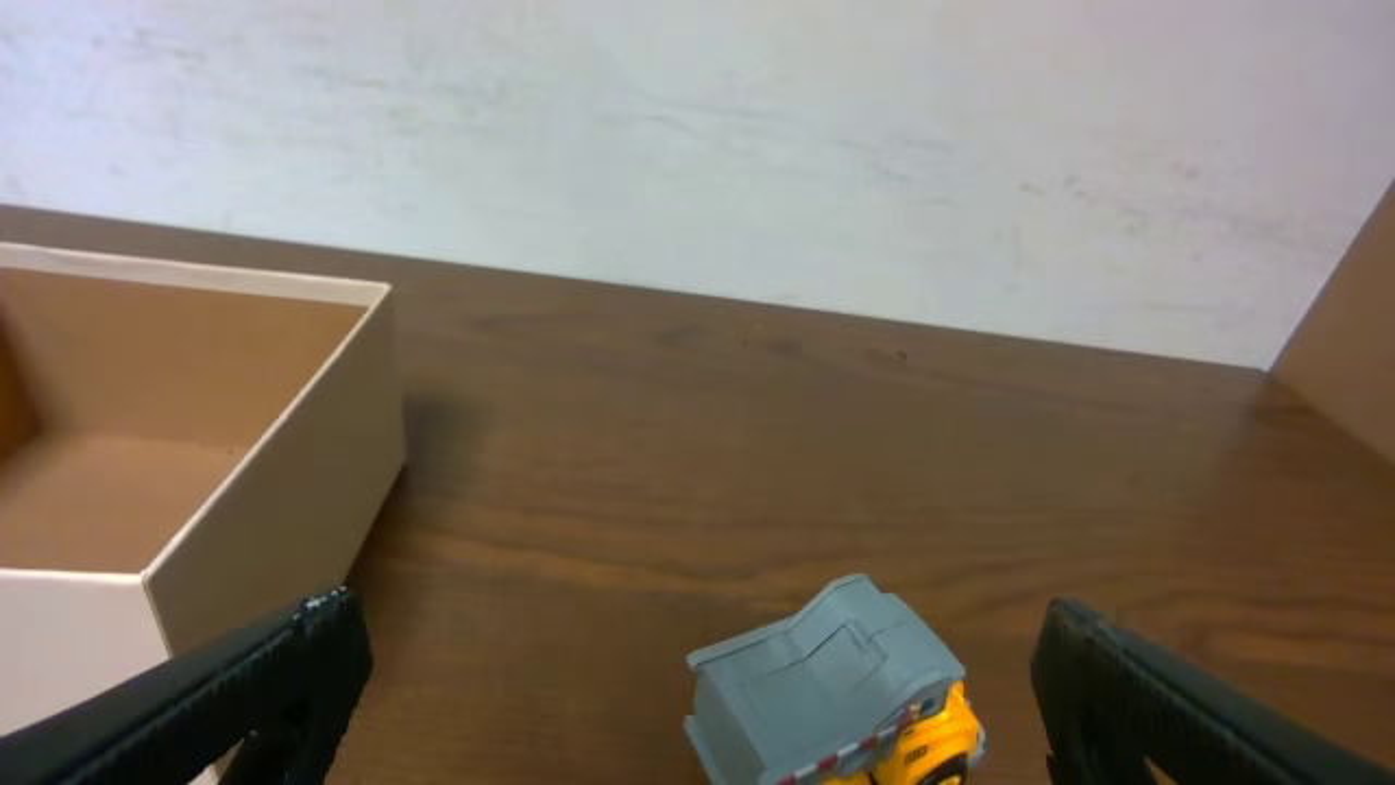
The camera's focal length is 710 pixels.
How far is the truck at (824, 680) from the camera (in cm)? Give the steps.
Real size: about 8.2 cm
Edges: (696, 680), (962, 680)
Size in the image = 962 - 696 = 266 px
Distance = focal length * real size / size in the image = 710 * 8.2 / 266 = 21.9 cm
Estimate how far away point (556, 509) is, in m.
0.364
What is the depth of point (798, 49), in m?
0.516
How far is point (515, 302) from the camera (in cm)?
56.1
